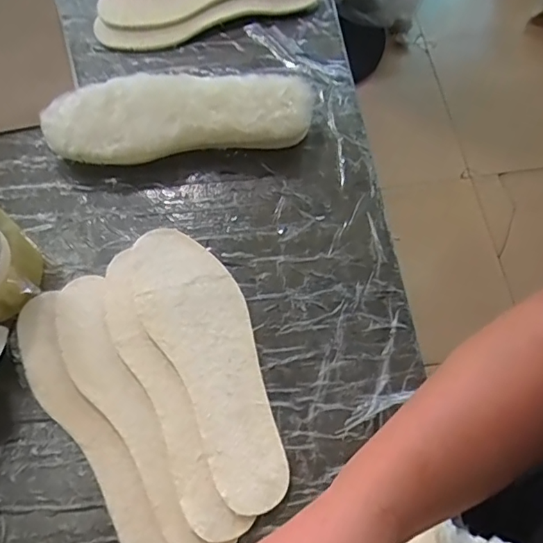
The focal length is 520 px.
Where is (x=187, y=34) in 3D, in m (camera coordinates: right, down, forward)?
(-0.099, -0.279, 0.611)

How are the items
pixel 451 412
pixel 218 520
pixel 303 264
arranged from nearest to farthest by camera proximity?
pixel 451 412 < pixel 218 520 < pixel 303 264

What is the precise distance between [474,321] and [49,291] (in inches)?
46.33

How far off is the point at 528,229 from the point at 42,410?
52.38 inches

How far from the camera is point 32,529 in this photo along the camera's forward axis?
0.438 meters

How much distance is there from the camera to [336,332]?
498mm

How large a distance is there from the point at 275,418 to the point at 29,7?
0.516 m

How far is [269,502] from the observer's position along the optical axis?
0.438m

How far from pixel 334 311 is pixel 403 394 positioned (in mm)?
99

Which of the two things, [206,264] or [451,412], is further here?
[206,264]

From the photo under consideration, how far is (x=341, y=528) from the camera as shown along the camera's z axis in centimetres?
23.9

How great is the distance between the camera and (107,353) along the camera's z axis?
476 millimetres

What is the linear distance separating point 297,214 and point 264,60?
0.669ft

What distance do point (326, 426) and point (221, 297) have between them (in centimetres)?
15.5

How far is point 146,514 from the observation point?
430 mm

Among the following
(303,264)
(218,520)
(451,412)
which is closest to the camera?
(451,412)

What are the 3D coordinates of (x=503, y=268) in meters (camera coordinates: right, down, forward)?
(0.610, -0.008, 1.369)

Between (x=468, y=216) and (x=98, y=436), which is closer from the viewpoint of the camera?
(x=98, y=436)

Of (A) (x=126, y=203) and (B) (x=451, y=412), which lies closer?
(B) (x=451, y=412)

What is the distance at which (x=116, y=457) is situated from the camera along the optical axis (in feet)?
1.470

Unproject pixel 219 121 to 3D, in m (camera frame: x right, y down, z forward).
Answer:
(-0.054, -0.154, 0.530)

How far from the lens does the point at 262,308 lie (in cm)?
50.8

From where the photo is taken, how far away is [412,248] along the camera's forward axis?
4.724 ft
